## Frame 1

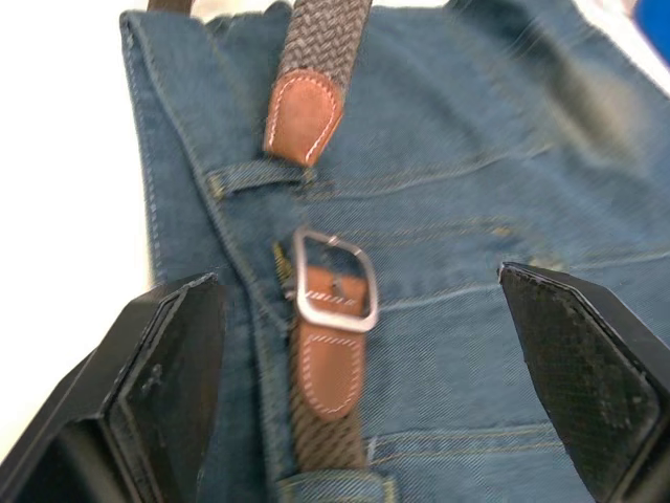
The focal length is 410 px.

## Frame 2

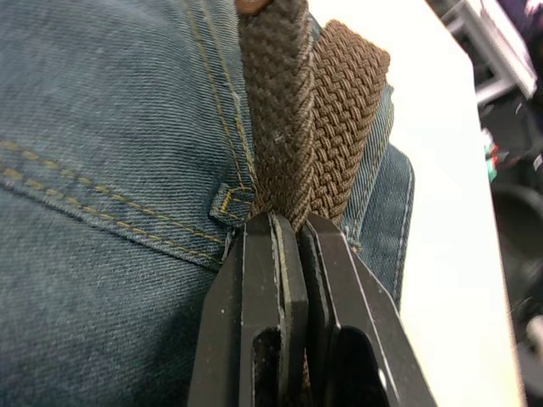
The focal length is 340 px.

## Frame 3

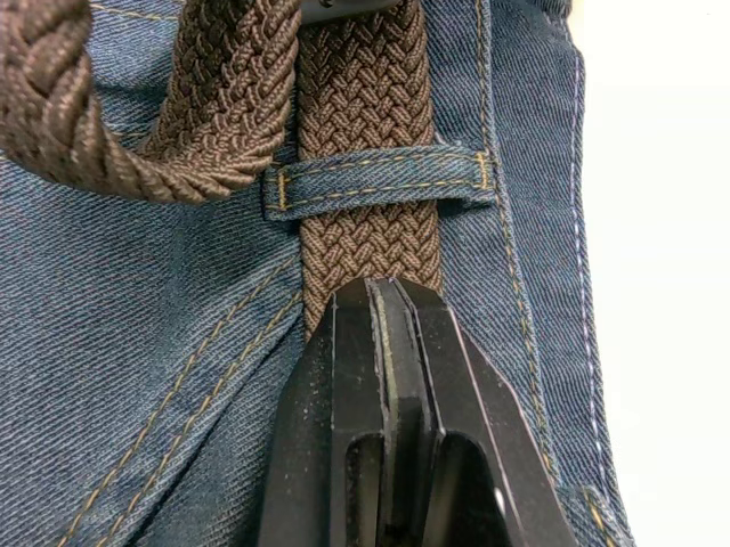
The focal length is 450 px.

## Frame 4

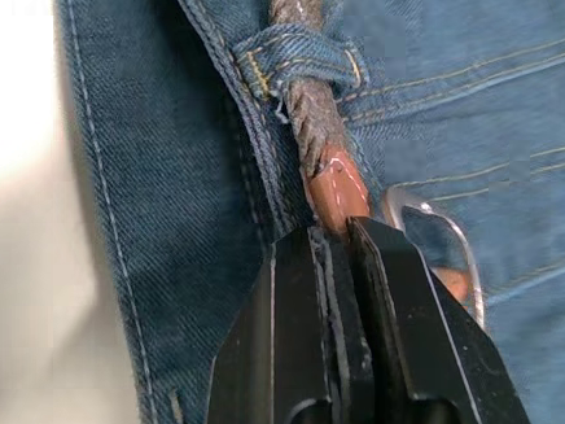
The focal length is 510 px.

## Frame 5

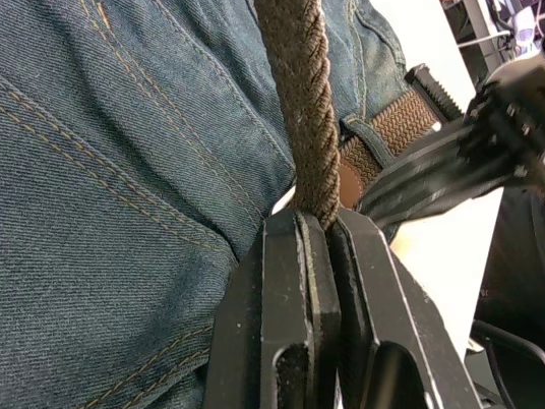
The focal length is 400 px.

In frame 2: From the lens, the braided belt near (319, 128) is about 0.104 m away.
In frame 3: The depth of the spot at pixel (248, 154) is 0.078 m.
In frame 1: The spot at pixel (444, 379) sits 0.186 m from the camera.
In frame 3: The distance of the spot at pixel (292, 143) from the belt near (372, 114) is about 0.020 m.
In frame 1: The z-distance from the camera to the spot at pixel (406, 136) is 0.253 m.
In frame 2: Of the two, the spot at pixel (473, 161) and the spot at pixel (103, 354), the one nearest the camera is the spot at pixel (103, 354).
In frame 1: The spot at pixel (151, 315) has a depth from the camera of 0.069 m.
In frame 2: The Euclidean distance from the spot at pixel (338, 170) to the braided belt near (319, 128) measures 0.015 m.
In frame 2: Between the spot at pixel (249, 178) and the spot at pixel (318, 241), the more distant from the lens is the spot at pixel (249, 178).
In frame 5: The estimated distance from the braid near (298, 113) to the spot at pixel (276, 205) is 0.118 m.
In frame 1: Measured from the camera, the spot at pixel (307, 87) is 0.176 m away.
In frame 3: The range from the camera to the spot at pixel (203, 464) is 0.085 m.
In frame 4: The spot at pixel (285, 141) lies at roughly 0.104 m from the camera.
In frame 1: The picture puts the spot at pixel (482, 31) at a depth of 0.326 m.
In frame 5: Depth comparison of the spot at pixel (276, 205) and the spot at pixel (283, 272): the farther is the spot at pixel (276, 205).
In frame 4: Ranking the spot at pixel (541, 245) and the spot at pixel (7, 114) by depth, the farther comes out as the spot at pixel (541, 245).
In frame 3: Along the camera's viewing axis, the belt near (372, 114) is 0.100 m out.
